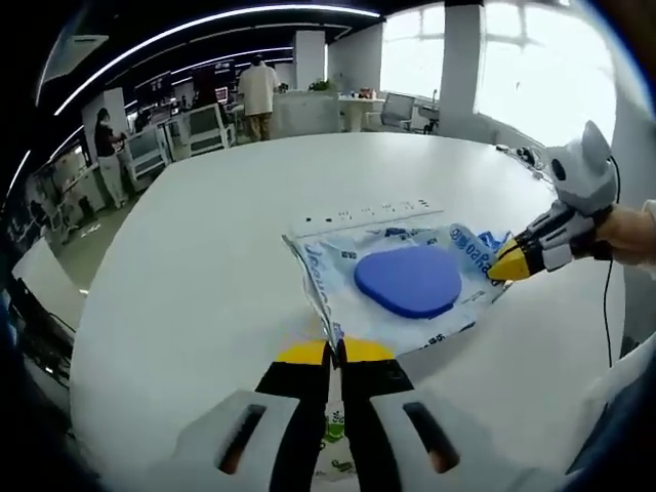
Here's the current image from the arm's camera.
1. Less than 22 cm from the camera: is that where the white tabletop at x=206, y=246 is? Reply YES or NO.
NO
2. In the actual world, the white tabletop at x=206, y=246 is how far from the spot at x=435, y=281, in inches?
approx. 12.4 in
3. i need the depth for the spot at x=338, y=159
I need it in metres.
approx. 0.560 m
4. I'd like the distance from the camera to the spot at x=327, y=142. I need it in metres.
approx. 0.687 m
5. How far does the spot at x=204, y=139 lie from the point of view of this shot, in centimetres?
approx. 181.5 cm
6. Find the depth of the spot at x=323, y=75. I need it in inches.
approx. 161.6 in
